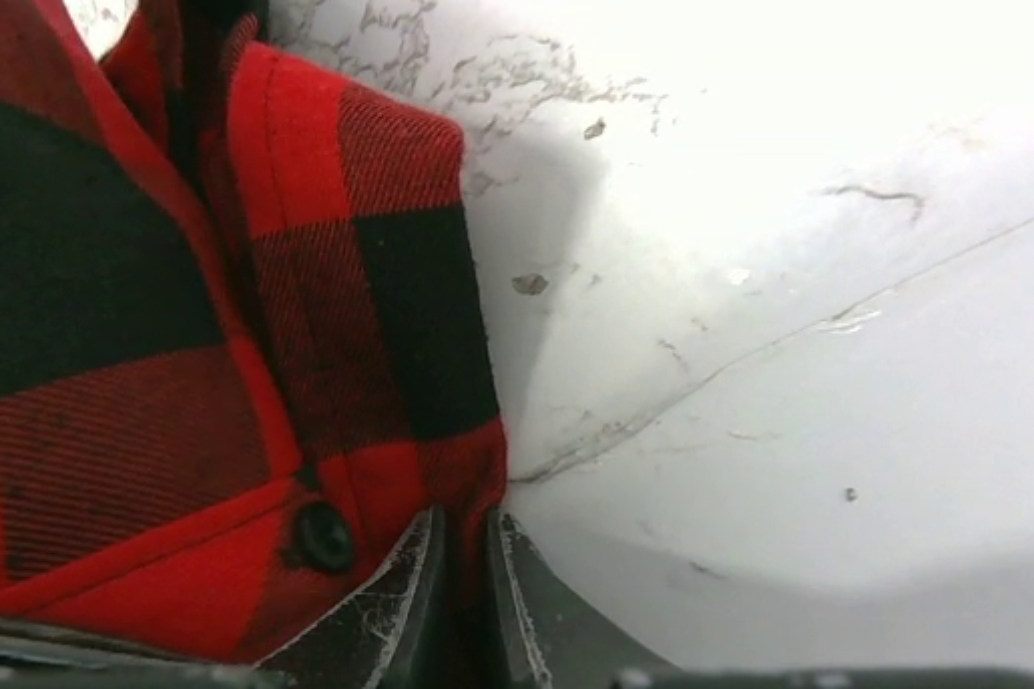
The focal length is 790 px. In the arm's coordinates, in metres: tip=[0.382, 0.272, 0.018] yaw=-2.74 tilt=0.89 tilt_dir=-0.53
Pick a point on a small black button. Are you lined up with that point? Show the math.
Small black button: at (322, 533)
Where the gripper would land if lowered straight down: (466, 535)
Gap right in the picture ≈ -0.008 m
Gap up in the picture ≈ 0.007 m
Picture right, in the arm's axes = (cos(yaw), sin(yaw)) = (cos(-2.74), sin(-2.74)) = (-0.920, -0.391)
Picture up, in the arm's axes = (-sin(yaw), cos(yaw)) = (0.391, -0.920)
Move = gap right · picture right + gap up · picture up = -0.008 · (-0.920, -0.391) + 0.007 · (0.391, -0.920) = (0.010, -0.003) m
Goal = tip + move = (0.382, 0.272) + (0.010, -0.003) = (0.392, 0.269) m
Length of the move = √(0.010² + (-0.003)²) = 0.010 m
Lined up (within 0.02 m)? 0.010 < 0.02, so yes
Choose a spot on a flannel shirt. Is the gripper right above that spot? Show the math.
Flannel shirt: at (161, 302)
Where the gripper would land if lowered straight down: (466, 535)
Gap right in the picture ≈ -0.026 m
Gap up in the picture ≈ 0.045 m
Picture right, in the arm's axes = (cos(yaw), sin(yaw)) = (cos(-2.74), sin(-2.74)) = (-0.920, -0.391)
Picture up, in the arm's axes = (-sin(yaw), cos(yaw)) = (0.391, -0.920)
Move = gap right · picture right + gap up · picture up = -0.026 · (-0.920, -0.391) + 0.045 · (0.391, -0.920) = (0.042, -0.031) m
Goal = tip + move = (0.382, 0.272) + (0.042, -0.031) = (0.424, 0.241) m
Length of the move = √(0.042² + (-0.031)²) = 0.052 m
Lined up (within 0.02 m)? 0.052 ≥ 0.02, so no
